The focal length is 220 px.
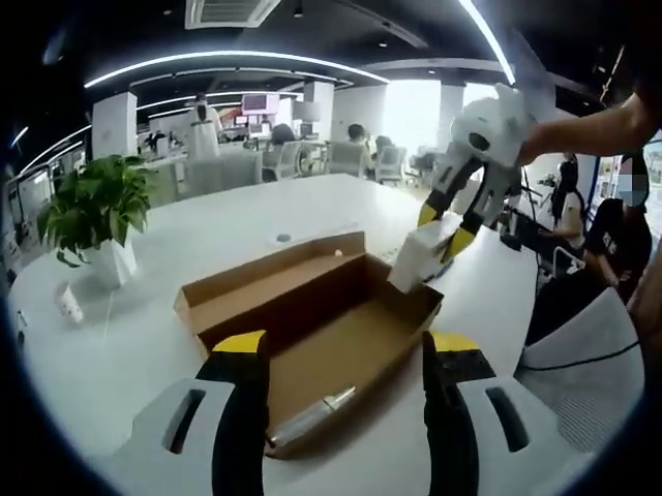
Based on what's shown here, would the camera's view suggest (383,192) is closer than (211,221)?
No

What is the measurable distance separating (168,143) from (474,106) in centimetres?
569.8

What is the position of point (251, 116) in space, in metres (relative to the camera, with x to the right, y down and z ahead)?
(-1.428, -2.018, 2.951)

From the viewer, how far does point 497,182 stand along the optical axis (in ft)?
0.60

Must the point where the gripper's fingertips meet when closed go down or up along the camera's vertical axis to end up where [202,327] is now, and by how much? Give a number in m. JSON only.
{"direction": "down", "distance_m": 0.050}

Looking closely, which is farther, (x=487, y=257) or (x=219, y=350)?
(x=487, y=257)

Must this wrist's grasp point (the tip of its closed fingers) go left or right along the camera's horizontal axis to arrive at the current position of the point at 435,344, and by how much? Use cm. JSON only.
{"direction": "right", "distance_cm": 4.9}

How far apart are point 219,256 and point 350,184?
80.5 centimetres

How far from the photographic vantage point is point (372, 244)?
574 millimetres

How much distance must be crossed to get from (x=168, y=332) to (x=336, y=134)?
6927 mm

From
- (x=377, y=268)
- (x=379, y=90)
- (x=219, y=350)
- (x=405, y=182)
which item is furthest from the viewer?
(x=379, y=90)

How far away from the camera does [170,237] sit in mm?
529

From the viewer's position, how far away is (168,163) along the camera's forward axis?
2065 millimetres

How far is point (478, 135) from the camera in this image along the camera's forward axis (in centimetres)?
15.6

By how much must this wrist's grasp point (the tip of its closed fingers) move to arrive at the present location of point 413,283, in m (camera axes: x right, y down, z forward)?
(0.074, -0.008, 0.079)

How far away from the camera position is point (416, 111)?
4384 millimetres

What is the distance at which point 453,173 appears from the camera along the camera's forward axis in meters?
0.21

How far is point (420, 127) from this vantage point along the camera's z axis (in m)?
4.42

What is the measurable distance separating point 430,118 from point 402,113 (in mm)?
770

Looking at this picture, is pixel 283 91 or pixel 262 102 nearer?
pixel 262 102

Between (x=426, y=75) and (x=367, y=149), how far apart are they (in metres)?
3.31

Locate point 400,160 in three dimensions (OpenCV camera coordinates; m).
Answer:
(0.992, -1.293, 3.309)

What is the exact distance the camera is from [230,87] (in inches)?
184.60

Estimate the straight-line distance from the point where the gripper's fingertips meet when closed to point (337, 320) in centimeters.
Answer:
22.9

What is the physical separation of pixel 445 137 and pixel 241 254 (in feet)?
16.43

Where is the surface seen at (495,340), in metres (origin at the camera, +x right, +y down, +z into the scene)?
(0.282, 0.181, 0.290)

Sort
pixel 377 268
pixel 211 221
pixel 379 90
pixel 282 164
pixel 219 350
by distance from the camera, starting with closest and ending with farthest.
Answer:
pixel 219 350
pixel 377 268
pixel 211 221
pixel 282 164
pixel 379 90
